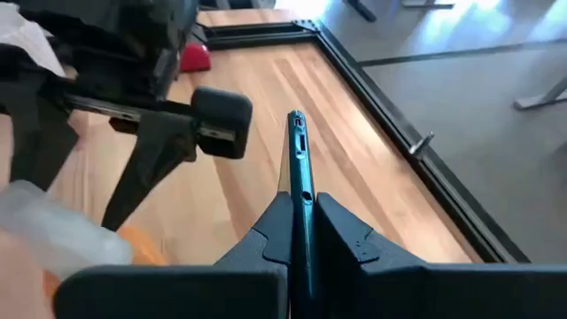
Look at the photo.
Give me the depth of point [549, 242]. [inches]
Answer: Roughly 56.3 in.
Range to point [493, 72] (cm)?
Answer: Around 239.1 cm.
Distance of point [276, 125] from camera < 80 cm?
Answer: yes
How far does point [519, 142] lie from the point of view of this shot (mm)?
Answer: It's 1874 mm away.
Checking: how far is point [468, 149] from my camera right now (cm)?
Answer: Somewhere near 177.0 cm.
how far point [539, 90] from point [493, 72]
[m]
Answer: Best guess: 0.361 m.
